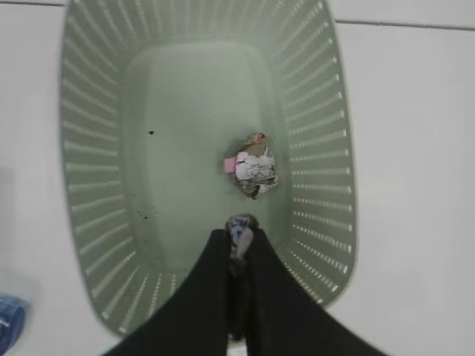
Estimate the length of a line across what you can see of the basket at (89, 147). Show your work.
Physical span ≈ 16.0 cm
Edge pixels: (63, 171), (352, 148)
Span in the image = √((352 - 63)² + (171 - 148)²) = 290 px
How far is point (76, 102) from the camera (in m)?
0.212
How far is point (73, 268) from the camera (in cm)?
27.5
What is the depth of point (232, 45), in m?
0.295
